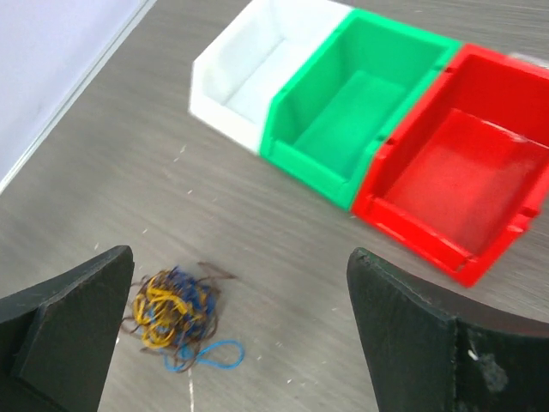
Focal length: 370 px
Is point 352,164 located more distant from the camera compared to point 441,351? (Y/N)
Y
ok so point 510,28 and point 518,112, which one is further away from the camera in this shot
point 510,28
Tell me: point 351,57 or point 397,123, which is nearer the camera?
point 397,123
